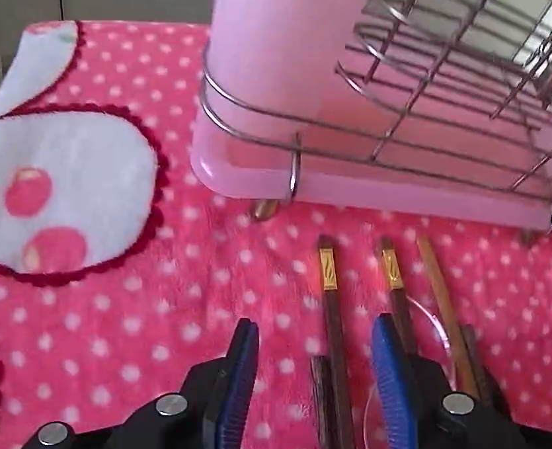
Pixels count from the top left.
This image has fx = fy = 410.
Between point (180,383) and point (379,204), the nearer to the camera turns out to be point (180,383).
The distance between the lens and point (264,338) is 18.5 cm.
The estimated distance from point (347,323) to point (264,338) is 4.3 cm.
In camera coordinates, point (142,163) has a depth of 21.9 cm.
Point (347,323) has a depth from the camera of 19.8 cm.
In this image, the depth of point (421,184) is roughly 20.5 cm.
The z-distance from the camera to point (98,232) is 19.5 cm.
